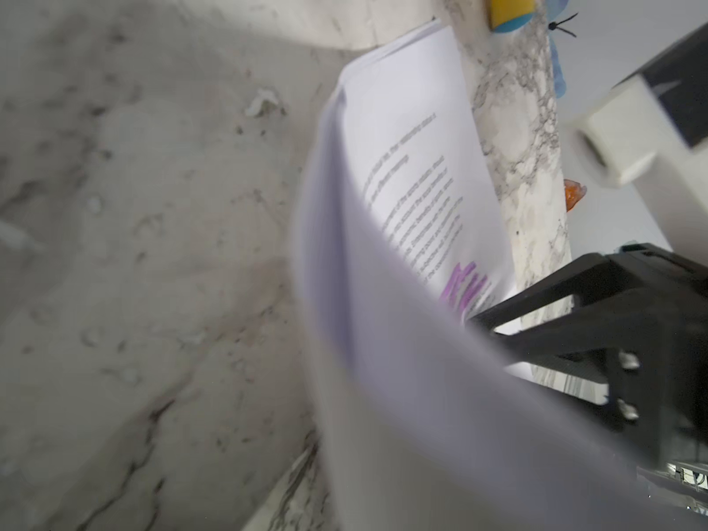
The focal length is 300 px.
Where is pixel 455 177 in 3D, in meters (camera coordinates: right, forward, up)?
(0.055, 0.157, 0.044)

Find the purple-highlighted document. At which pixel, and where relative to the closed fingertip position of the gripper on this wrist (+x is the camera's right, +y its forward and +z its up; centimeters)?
(409,183), offset (1.6, 3.1, 8.4)

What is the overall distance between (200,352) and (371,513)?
0.060 m

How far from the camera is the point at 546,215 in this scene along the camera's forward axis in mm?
309

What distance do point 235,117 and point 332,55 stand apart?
0.043 m

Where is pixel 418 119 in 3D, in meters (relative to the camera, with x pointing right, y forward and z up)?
(0.029, 0.130, 0.060)

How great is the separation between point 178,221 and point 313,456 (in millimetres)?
80

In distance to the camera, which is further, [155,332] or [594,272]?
[594,272]

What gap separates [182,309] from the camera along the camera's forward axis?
74 mm

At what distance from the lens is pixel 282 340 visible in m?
0.092

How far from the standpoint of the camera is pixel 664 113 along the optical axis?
8.1cm

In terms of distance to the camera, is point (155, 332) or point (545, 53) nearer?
point (155, 332)

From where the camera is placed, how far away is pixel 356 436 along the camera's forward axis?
9.6 cm

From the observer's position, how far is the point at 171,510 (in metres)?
0.073

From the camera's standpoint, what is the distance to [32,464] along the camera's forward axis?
0.058 m

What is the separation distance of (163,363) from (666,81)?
153mm

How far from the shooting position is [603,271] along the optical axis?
0.131 meters
